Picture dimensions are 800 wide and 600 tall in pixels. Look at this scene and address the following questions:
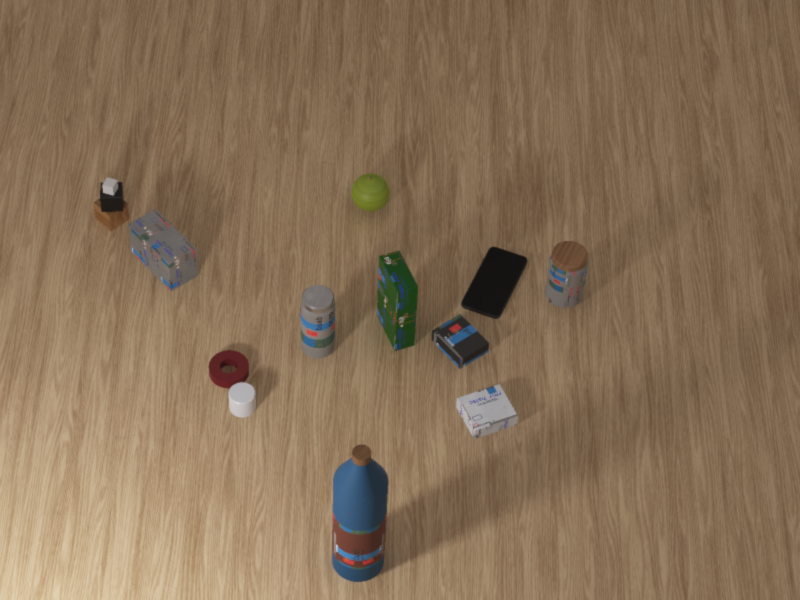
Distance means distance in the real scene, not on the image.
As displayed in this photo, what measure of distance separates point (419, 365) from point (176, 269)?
48.1cm

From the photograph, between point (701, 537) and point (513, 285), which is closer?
point (701, 537)

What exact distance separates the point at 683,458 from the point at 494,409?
34.2 centimetres

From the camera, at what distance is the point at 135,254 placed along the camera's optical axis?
12.533 feet

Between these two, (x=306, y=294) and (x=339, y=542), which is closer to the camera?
(x=339, y=542)

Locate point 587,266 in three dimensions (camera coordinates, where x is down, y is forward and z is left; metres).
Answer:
(-0.061, 3.717, -0.342)

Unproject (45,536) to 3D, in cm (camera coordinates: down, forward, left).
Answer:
(39.7, 342.5, 59.6)

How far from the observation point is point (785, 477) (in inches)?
139.95

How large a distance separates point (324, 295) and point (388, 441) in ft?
0.920

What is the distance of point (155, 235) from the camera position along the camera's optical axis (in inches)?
147.86

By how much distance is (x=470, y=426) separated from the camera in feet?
11.747

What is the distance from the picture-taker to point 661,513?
11.476 ft

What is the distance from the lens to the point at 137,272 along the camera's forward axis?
3800 mm

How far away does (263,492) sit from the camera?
11.473 feet

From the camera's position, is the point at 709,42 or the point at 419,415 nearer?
the point at 419,415

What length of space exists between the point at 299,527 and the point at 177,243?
2.024 feet

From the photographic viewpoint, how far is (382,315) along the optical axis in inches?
146.25
